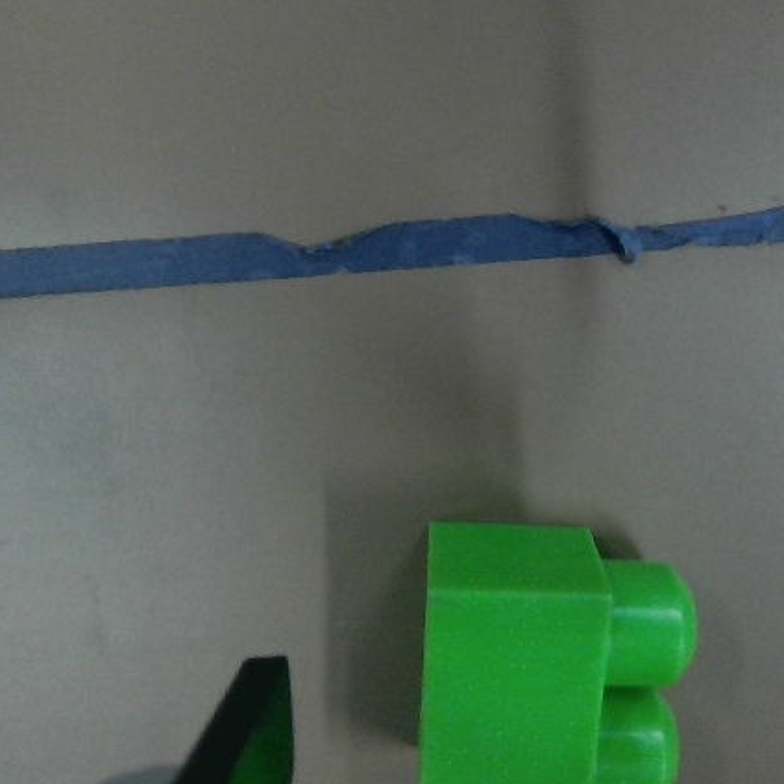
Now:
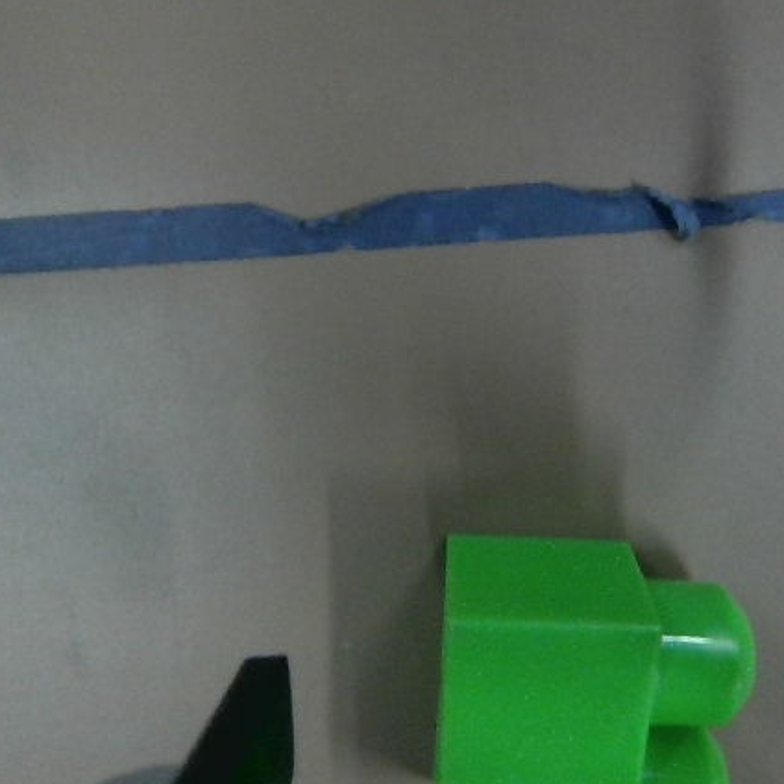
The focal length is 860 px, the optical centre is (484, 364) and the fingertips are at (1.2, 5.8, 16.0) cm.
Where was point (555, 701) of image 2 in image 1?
[524, 666]
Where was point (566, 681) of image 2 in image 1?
[532, 647]
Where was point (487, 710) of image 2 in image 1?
[465, 675]
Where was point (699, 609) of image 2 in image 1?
[649, 585]
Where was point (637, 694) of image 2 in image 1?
[593, 658]
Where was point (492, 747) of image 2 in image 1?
[470, 710]
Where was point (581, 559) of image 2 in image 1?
[546, 541]
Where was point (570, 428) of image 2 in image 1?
[535, 428]
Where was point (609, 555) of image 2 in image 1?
[570, 538]
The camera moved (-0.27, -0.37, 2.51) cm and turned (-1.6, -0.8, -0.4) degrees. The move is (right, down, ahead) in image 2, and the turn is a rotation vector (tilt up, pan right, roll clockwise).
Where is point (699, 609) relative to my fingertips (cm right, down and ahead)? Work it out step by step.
Match in image 1: (649, 585)
Lens distortion: small
With the camera's turn undone = (649, 585) rotated by (1.6, 0.8, 0.4) degrees = (659, 561)
Parallax in y = 561 − 609 = -48 px
Pixels from centre = 561 − 364 = 197 px
Depth = (focal length × move down − pixels from centre × move ahead) / parallax = (860 × (-0.37) − 197 × 2.51) / (-48) = (-318.2 − 494.47) / (-48) = -812.67 / (-48) = 16.9 cm
Right of the camera = (x − centre x) × depth / focal length = (699 − 484) × 16.9 / 860 = 4.2 cm
Down from the camera = (y − centre y) × depth / focal length = (609 − 364) × 16.9 / 860 = 4.8 cm
From the fingertips = (right, down, depth) − fingertips = (4.2, 4.8, 16.9) − (1.2, 5.8, 16.0) = (3.0, -1.0, 0.9) cm
Is that point where the fingertips would close? maybe
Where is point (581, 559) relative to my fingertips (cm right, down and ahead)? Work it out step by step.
Match in image 1: (546, 541)
Lens distortion: small
With the camera's turn undone = (546, 541) rotated by (1.6, 0.8, 0.4) degrees = (557, 517)
Parallax in y = 517 − 559 = -42 px
Pixels from centre = 517 − 364 = 153 px
Depth = (focal length × move down − pixels from centre × move ahead) / parallax = (860 × (-0.37) − 153 × 2.51) / (-42) = (-318.2 − 384.03) / (-42) = -702.23 / (-42) = 16.7 cm
Right of the camera = (x − centre x) × depth / focal length = (581 − 484) × 16.7 / 860 = 1.9 cm
Down from the camera = (y − centre y) × depth / focal length = (559 − 364) × 16.7 / 860 = 3.8 cm
From the fingertips = (right, down, depth) − fingertips = (1.9, 3.8, 16.7) − (1.2, 5.8, 16.0) = (0.7, -2.0, 0.7) cm
Is that point where the fingertips would close? no
